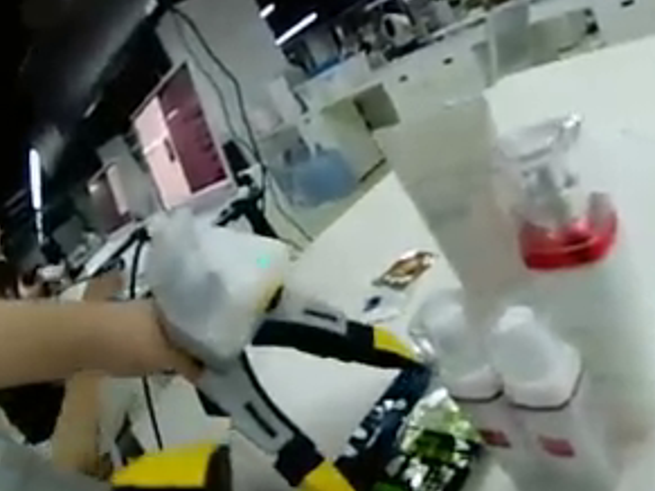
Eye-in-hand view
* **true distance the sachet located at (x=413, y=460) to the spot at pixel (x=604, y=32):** 91.5in
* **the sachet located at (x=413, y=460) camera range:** 10.9in
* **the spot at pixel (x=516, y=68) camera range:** 72.3in
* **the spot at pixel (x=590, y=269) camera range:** 6.2in
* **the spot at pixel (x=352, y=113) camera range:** 153.4in
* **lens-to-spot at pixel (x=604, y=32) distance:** 72.3in
